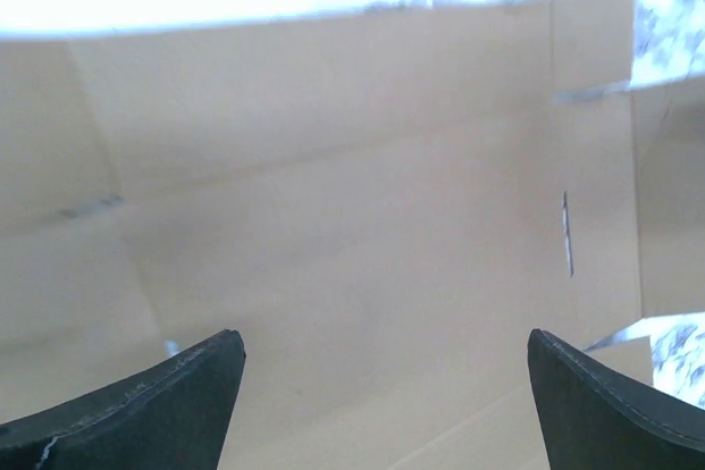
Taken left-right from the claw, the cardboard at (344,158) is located 2.3 cm left.
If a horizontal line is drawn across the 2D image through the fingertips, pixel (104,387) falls below it.
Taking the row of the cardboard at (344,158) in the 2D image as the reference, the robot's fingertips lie below it.
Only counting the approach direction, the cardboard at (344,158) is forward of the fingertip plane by 12.2 cm.
